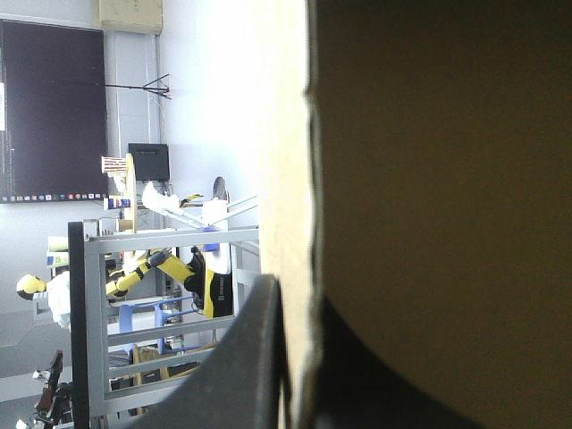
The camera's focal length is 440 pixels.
Question: Check: point (264, 365) nearer than 3cm to camera?
Answer: No

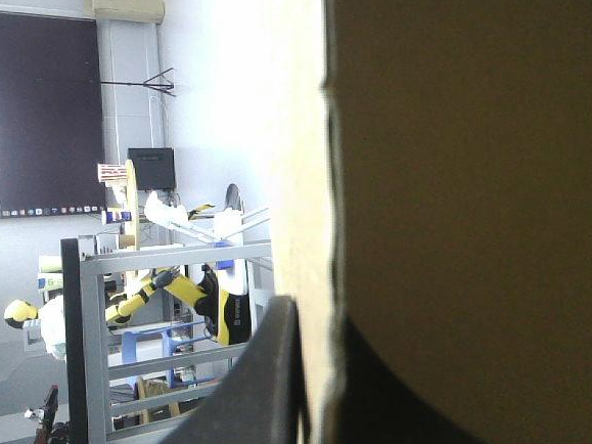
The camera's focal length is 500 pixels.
Question: Check: point (362, 362) nearer than 10cm to camera?
Answer: Yes

